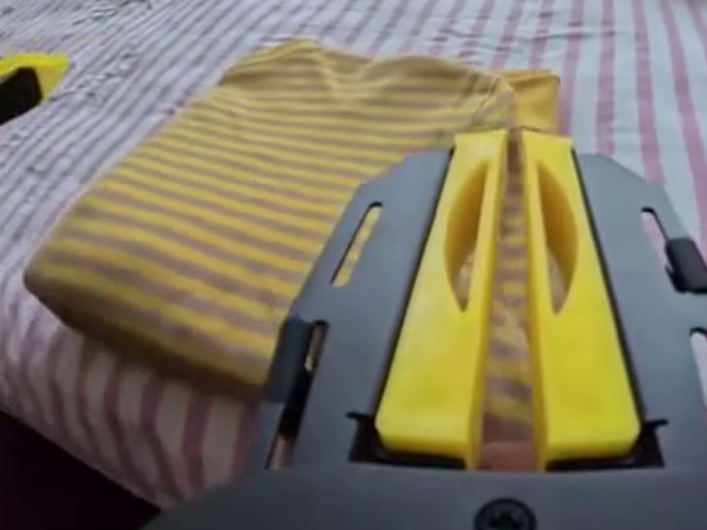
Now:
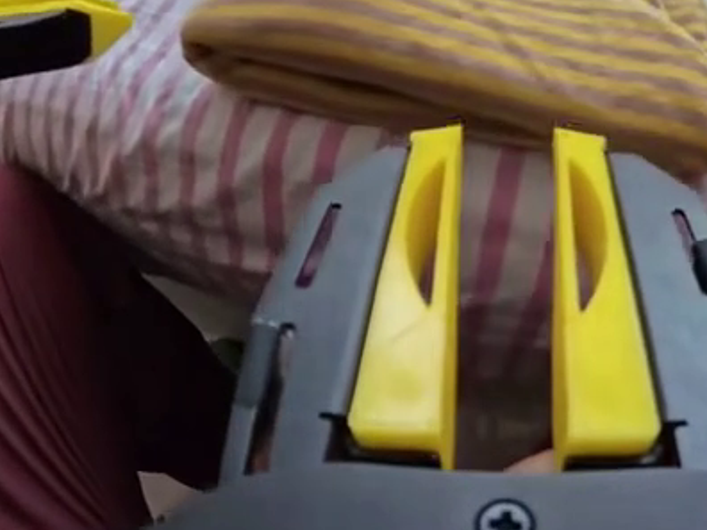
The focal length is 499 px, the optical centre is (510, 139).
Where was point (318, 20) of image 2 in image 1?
[107, 292]
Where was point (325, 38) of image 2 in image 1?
[114, 311]
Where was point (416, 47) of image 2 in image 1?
[183, 329]
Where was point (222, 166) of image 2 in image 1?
[76, 401]
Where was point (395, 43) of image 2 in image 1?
[166, 324]
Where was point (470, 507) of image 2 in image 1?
on the gripper
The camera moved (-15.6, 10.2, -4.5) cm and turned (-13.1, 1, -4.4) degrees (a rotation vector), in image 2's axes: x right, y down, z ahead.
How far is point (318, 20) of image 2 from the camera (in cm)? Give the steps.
Match in image 1: (107, 292)
Lens distortion: too large to triangulate
Depth by eye ≈ 32.2 cm
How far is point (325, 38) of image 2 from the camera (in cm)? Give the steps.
Match in image 1: (114, 311)
Lens distortion: too large to triangulate
Depth by eye ≈ 32.3 cm
